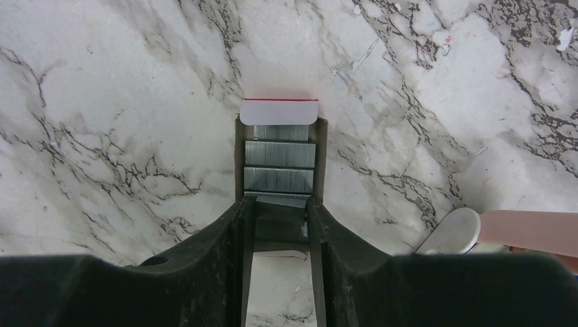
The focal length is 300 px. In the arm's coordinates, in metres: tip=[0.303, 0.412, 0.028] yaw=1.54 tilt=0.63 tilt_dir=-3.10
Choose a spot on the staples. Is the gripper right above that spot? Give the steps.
Staples: at (279, 180)
Where the gripper would land: (280, 202)
Error right in the image ≈ 0.000 m
Error up in the image ≈ 0.012 m
Image right, in the arm's axes = (cos(yaw), sin(yaw)) = (cos(1.54), sin(1.54)) = (0.031, 1.000)
Image up, in the arm's axes = (-sin(yaw), cos(yaw)) = (-1.000, 0.031)
Move = error right * image right + error up * image up = 0.000 * (0.031, 1.000) + 0.012 * (-1.000, 0.031) = (-0.012, 0.000) m
Target = tip + move = (0.303, 0.412) + (-0.012, 0.000) = (0.291, 0.412) m
Distance to move = sqrt((-0.012)^2 + 0.000^2) = 0.012 m
Lined up (within 0.02 m)? 0.012 < 0.02, so yes
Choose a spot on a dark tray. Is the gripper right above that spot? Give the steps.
Dark tray: at (238, 157)
Where the gripper would land: (280, 202)
Error right in the image ≈ -0.021 m
Error up in the image ≈ 0.023 m
Image right, in the arm's axes = (cos(yaw), sin(yaw)) = (cos(1.54), sin(1.54)) = (0.031, 1.000)
Image up, in the arm's axes = (-sin(yaw), cos(yaw)) = (-1.000, 0.031)
Move = error right * image right + error up * image up = -0.021 * (0.031, 1.000) + 0.023 * (-1.000, 0.031) = (-0.024, -0.020) m
Target = tip + move = (0.303, 0.412) + (-0.024, -0.020) = (0.279, 0.392) m
Distance to move = sqrt((-0.024)^2 + (-0.020)^2) = 0.031 m
Lined up (within 0.02 m)? 0.031 >= 0.02, so no
